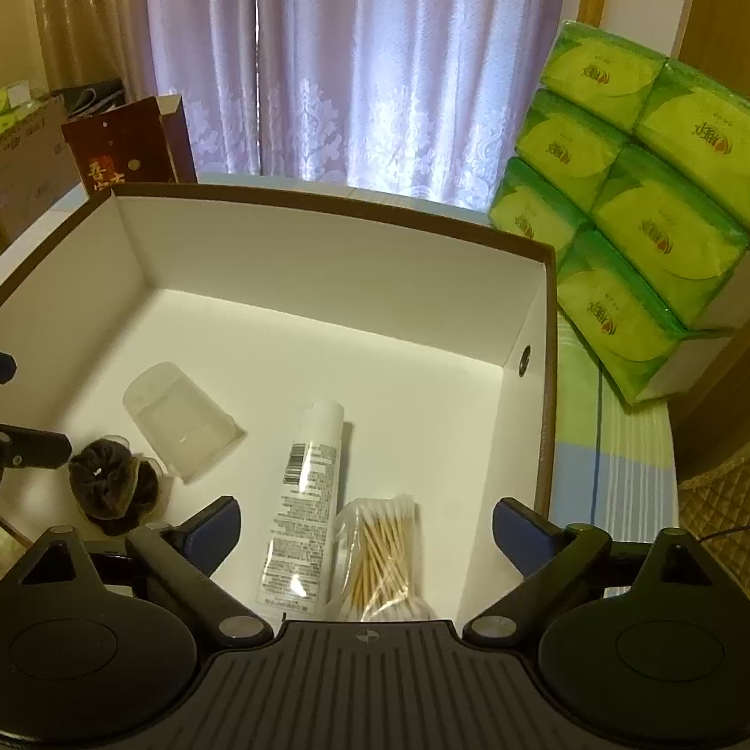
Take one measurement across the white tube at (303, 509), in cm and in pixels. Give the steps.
Actual size: about 3.2 cm
Edges: (279, 505), (334, 516)
Size in the image = sqrt((334 - 279)^2 + (516 - 505)^2) = 56 px
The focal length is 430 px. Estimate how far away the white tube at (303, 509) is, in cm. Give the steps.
Distance = focal length * actual size / size in the image = 430 * 3.2 / 56 = 24.6 cm
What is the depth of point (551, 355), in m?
0.189
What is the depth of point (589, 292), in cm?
31.5
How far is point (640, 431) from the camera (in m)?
0.296
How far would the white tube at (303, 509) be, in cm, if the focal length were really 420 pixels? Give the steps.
Distance = focal length * actual size / size in the image = 420 * 3.2 / 56 = 24.0 cm
